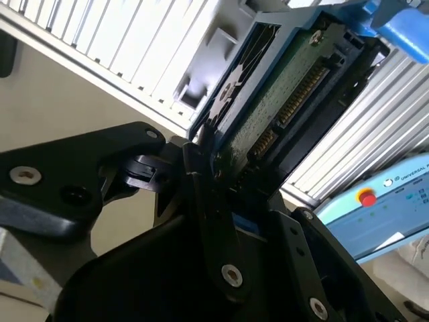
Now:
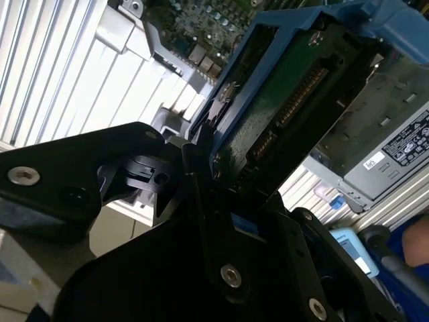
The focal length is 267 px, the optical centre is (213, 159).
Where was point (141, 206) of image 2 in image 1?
hidden
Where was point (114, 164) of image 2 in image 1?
on the gripper
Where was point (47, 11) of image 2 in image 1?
out of view
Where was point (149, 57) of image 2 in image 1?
out of view
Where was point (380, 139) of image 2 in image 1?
out of view
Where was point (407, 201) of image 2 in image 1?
out of view
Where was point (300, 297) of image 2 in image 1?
on the gripper
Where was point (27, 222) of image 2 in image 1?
on the gripper
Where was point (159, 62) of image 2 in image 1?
out of view
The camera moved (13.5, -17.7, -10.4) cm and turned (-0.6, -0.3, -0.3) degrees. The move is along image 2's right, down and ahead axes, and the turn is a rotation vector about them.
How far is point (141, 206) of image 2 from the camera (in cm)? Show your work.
Same point in image 1: hidden, so can't triangulate
Estimated depth ≈ 59.9 cm
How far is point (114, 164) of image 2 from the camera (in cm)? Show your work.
Same point in image 1: it moves with the camera, so can't triangulate
Estimated depth ≈ 9.4 cm
